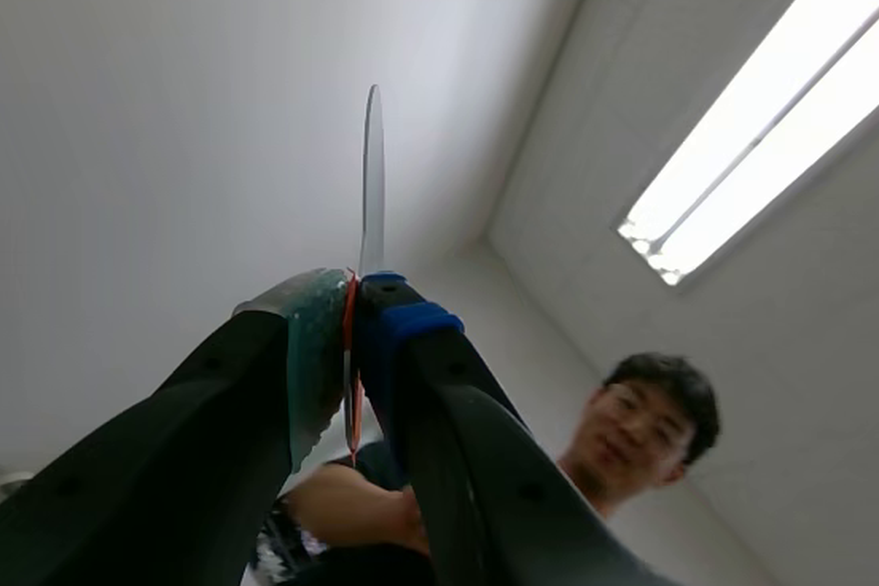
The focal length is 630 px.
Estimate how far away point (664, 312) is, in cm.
214.7
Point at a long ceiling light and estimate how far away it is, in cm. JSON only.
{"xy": [836, 54], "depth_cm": 135.7}
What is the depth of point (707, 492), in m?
2.451
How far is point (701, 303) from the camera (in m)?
2.014
